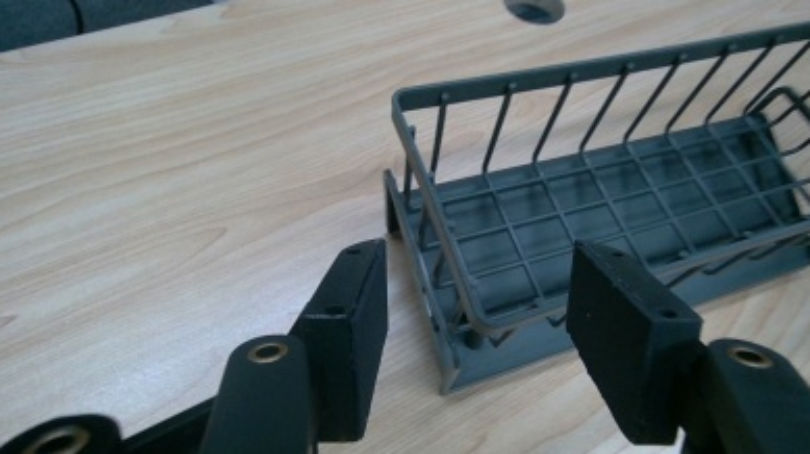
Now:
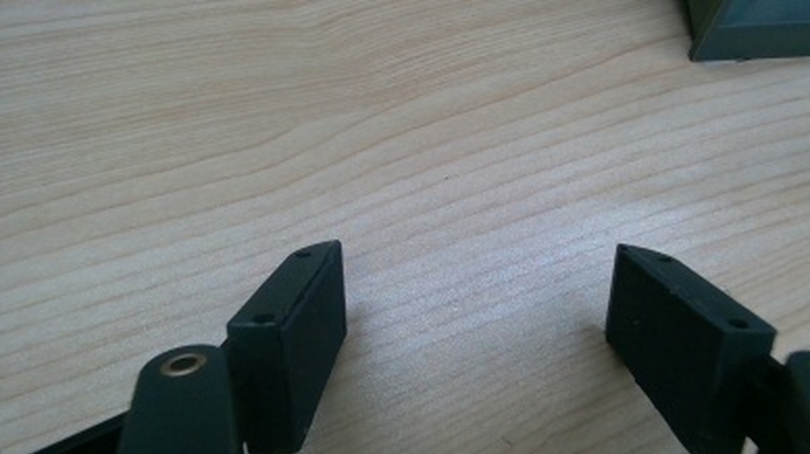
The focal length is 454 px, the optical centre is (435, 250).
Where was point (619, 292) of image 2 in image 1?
on the gripper
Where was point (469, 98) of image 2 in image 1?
out of view
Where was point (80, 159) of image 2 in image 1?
out of view
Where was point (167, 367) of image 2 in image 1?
on the gripper
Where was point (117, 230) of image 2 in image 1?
out of view
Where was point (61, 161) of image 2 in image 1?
out of view
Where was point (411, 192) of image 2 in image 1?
out of view
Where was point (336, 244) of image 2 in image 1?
on the gripper
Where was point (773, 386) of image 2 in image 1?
on the gripper
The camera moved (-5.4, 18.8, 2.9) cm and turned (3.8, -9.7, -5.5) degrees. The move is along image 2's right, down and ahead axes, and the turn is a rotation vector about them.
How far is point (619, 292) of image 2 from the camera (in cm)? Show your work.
In image 1: it moves with the camera, so can't triangulate
Depth by eye ≈ 9.0 cm
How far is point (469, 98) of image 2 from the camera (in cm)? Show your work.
In image 1: out of view, so can't triangulate
Depth by eye ≈ 14.8 cm
